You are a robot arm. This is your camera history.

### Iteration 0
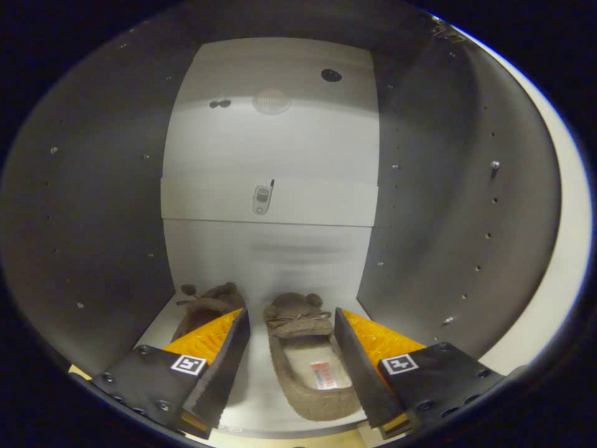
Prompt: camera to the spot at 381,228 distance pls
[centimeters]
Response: approximately 28.7 cm


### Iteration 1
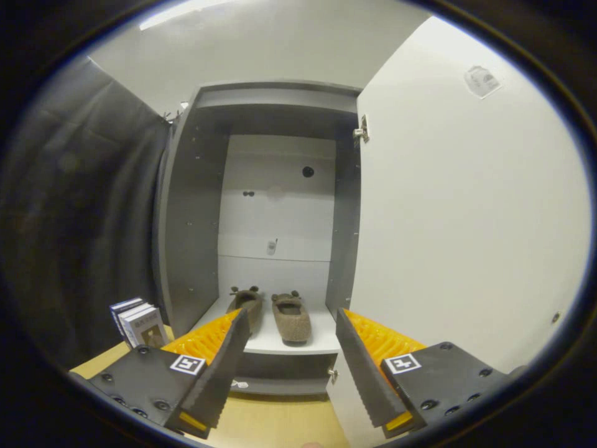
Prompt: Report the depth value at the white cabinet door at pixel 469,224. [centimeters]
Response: approximately 12.8 cm

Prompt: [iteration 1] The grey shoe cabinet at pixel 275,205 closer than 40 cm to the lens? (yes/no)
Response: no

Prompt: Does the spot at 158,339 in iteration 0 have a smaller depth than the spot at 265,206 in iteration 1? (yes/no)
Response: yes


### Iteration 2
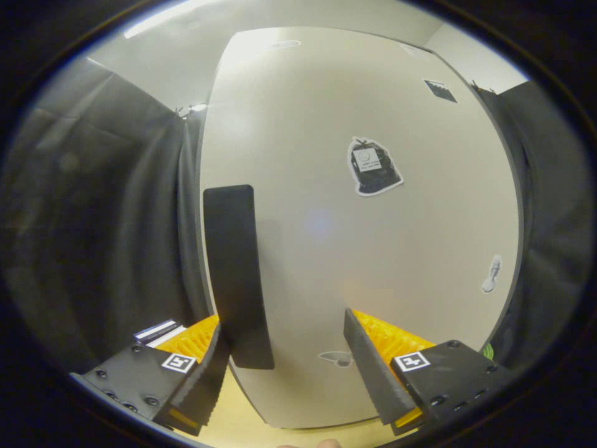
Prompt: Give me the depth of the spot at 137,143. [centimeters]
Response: approximately 58.6 cm

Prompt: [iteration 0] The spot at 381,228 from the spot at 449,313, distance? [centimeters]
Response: approximately 17.9 cm

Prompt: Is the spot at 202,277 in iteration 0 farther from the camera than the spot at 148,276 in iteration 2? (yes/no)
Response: no

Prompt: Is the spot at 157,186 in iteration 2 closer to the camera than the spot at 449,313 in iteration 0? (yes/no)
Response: no

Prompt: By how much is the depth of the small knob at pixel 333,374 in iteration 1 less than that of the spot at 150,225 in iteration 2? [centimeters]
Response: 29.4 cm

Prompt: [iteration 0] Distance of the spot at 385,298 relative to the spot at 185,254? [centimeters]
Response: approximately 31.8 cm

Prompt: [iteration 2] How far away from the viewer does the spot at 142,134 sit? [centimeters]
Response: approximately 60.2 cm

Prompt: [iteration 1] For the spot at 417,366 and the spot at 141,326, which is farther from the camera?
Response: the spot at 141,326

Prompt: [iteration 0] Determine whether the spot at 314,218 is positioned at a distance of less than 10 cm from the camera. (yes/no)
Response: no

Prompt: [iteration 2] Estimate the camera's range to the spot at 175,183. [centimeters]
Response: approximately 78.4 cm

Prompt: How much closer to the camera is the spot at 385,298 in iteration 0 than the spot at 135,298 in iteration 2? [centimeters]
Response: 23.7 cm

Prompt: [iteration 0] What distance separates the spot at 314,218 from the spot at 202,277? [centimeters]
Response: approximately 21.8 cm

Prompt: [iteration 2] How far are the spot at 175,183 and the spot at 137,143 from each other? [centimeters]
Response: approximately 29.3 cm

